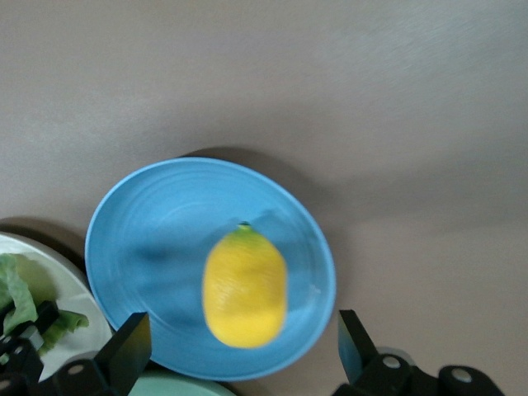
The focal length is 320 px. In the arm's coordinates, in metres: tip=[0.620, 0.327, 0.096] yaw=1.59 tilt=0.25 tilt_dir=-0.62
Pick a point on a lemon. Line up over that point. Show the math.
Lemon: at (244, 301)
Spot straight below the gripper: (261, 262)
Error right in the picture: about -0.009 m
Error up in the picture: about -0.020 m
Picture right, in the arm's axes = (cos(yaw), sin(yaw)) = (cos(1.59), sin(1.59)) = (-0.019, 1.000)
Picture up, in the arm's axes = (-sin(yaw), cos(yaw)) = (-1.000, -0.019)
Move = error right * picture right + error up * picture up = -0.009 * (-0.019, 1.000) + (-0.020) * (-1.000, -0.019) = (0.020, -0.009) m
Goal = tip + move = (0.620, 0.327) + (0.020, -0.009) = (0.640, 0.318) m
Distance to move = sqrt(0.020^2 + (-0.009)^2) = 0.022 m
Already lined up (within 0.02 m)? 0.022 >= 0.02, so no
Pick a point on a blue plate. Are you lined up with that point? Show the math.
Blue plate: at (154, 228)
Spot straight below the gripper: (261, 262)
Error right in the picture: about -0.100 m
Error up in the picture: about 0.001 m
Picture right, in the arm's axes = (cos(yaw), sin(yaw)) = (cos(1.59), sin(1.59)) = (-0.019, 1.000)
Picture up, in the arm's axes = (-sin(yaw), cos(yaw)) = (-1.000, -0.019)
Move = error right * picture right + error up * picture up = -0.100 * (-0.019, 1.000) + 0.001 * (-1.000, -0.019) = (0.001, -0.100) m
Goal = tip + move = (0.620, 0.327) + (0.001, -0.100) = (0.621, 0.227) m
Distance to move = sqrt(0.001^2 + (-0.100)^2) = 0.100 m
Lined up (within 0.02 m)? 0.100 >= 0.02, so no
